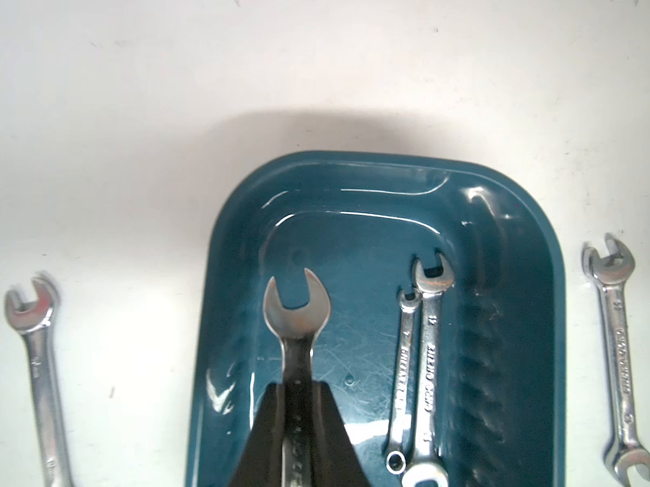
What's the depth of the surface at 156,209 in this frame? Approximately 18.2 centimetres.
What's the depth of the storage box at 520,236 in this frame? Approximately 15.4 centimetres.
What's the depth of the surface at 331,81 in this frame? Approximately 19.8 centimetres.
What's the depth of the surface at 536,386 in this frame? Approximately 14.0 centimetres.
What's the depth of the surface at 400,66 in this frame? Approximately 20.3 centimetres.
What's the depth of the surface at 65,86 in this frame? Approximately 18.0 centimetres.
